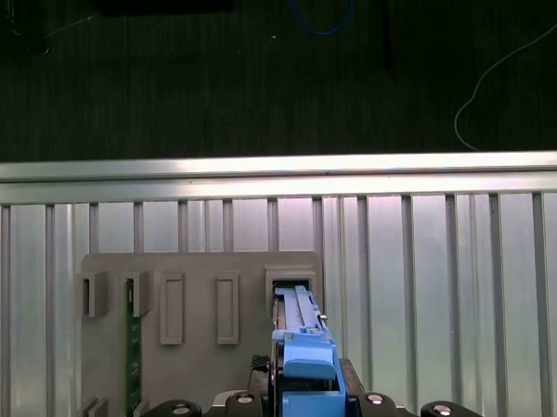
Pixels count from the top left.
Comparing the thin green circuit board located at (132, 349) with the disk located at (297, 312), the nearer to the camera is the disk.
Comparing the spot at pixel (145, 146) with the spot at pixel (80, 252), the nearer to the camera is the spot at pixel (80, 252).
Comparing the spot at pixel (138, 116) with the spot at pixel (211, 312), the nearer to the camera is the spot at pixel (211, 312).
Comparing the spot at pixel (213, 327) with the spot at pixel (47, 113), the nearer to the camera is the spot at pixel (213, 327).
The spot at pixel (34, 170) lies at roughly 32 centimetres from the camera.
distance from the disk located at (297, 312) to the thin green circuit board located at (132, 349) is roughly 17 centimetres
